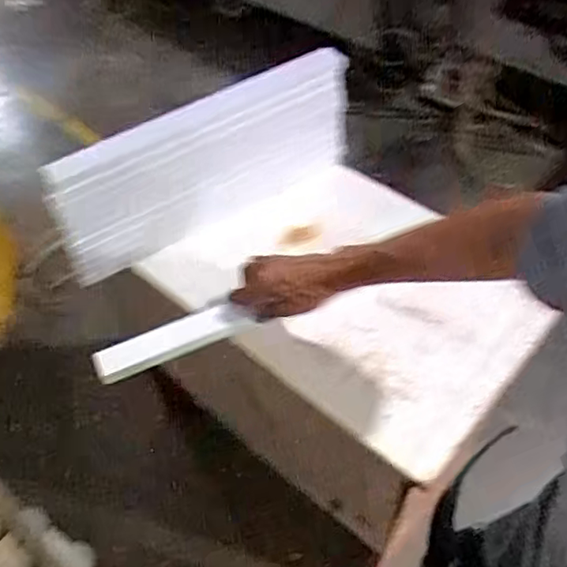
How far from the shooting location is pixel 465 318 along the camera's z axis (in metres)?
0.78

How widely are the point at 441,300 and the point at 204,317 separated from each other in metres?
0.32

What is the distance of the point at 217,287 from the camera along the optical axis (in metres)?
1.00

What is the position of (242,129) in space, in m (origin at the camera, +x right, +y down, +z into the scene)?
(-0.059, -0.217, 0.844)

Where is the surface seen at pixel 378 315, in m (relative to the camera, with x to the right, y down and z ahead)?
(0.126, 0.042, 0.791)

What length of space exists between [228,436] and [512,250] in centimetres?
66.5

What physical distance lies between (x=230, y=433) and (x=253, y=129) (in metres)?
0.54

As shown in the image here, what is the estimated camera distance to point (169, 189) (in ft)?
2.73

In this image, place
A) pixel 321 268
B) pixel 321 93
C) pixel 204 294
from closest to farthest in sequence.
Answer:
pixel 321 268 < pixel 321 93 < pixel 204 294

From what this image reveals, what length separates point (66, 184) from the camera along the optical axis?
0.74 m

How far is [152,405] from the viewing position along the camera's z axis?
0.98 m

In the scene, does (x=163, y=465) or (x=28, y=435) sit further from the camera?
(x=163, y=465)

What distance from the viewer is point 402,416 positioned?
700mm

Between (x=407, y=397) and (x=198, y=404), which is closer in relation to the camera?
(x=407, y=397)

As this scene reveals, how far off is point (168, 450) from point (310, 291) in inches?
20.46

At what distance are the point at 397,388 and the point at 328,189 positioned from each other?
1.371 feet

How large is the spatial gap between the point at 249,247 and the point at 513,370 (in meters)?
0.47

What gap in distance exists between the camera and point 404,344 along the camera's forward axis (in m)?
0.77

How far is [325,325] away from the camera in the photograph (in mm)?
779

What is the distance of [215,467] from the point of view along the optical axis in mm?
1106

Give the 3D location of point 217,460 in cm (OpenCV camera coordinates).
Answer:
(-12.2, 32.8, 110.3)

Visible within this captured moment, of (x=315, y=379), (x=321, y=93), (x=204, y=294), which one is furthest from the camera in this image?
(x=204, y=294)

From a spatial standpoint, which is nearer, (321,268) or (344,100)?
(321,268)
